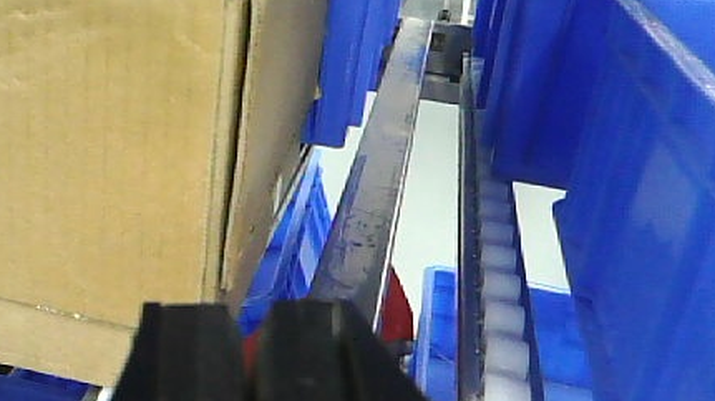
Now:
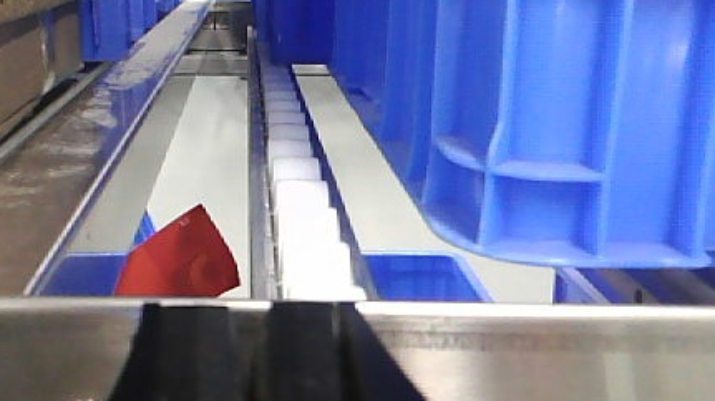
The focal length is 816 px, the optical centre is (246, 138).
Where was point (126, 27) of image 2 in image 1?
[346, 113]
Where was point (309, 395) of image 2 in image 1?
on the gripper
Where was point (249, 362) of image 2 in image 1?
on the gripper
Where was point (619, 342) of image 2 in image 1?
out of view
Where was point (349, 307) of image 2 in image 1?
on the gripper
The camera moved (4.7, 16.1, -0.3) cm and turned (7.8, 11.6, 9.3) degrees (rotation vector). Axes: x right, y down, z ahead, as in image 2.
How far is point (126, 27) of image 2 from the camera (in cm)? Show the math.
Same point in image 1: (346, 113)
Lens distortion: small
Corrected for the turn = (346, 113) rotated by (-7.8, -11.6, -9.3) degrees = (184, 222)
Shift in y = 222 − 27 = 195 px
Pixels from centre = 222 − 138 = 84 px
Depth = (focal length × move down − pixels from centre × move ahead) ÷ shift = (816 × 16.1 − 84 × (-0.3)) ÷ 195 = (13137.6 − (-25.2)) ÷ 195 = 13162.8 ÷ 195 = 67.5 cm
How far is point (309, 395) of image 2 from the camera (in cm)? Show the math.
Same point in image 1: it moves with the camera, so can't triangulate
Depth by eye ≈ 9.2 cm
